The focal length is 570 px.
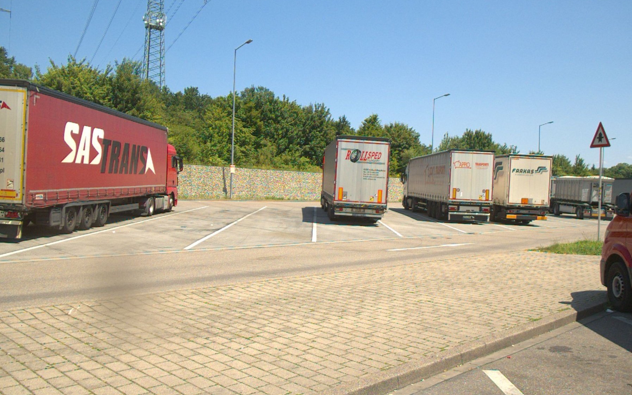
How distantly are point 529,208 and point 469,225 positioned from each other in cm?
517

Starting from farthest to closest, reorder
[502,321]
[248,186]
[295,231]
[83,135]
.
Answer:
[248,186] → [295,231] → [83,135] → [502,321]

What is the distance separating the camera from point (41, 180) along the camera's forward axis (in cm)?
1554

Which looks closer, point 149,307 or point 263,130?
point 149,307

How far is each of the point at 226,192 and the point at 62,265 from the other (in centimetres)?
3680

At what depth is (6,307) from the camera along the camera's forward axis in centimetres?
722

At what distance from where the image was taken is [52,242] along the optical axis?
15689 mm

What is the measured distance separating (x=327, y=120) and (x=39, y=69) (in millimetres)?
30268

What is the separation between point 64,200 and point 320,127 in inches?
1795

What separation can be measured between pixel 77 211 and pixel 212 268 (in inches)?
347

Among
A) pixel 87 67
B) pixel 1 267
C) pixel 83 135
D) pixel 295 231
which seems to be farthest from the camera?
pixel 87 67

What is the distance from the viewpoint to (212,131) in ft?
170

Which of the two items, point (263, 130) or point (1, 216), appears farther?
point (263, 130)

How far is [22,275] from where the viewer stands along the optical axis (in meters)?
10.4

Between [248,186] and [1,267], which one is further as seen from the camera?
[248,186]

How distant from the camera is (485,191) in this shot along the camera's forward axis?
32014 mm

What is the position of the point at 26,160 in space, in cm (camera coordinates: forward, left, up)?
(1465, 740, 91)

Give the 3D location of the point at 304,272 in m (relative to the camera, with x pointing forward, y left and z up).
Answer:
(10.81, 0.22, -1.36)

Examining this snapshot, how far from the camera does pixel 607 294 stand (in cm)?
865

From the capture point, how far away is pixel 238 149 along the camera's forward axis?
52.8 m

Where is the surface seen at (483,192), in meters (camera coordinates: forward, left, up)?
(31.94, -9.46, 0.25)

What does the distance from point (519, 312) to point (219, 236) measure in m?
13.4

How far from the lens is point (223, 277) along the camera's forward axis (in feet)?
33.3
